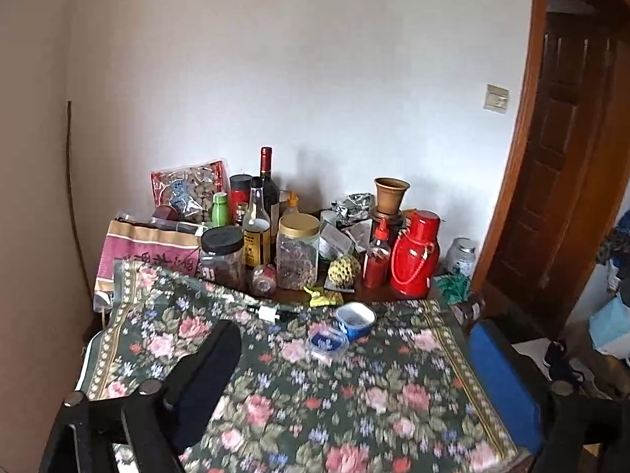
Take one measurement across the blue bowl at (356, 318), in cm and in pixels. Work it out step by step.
True size ≈ 6.9 cm
Opposite edges: (350, 302), (364, 336)
Size in the image = √((364 − 350)² + (336 − 302)²) = 37 px
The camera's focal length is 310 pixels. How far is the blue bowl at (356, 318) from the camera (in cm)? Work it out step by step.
Distance from the camera = focal length × true size ÷ size in the image = 310 × 6.9 ÷ 37 = 57.8 cm
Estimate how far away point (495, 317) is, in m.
1.671
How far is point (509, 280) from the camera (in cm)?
182.9
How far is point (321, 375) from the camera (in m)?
0.466
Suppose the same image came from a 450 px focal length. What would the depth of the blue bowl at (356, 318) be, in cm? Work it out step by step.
Distance from the camera = focal length × true size ÷ size in the image = 450 × 6.9 ÷ 37 = 83.9 cm
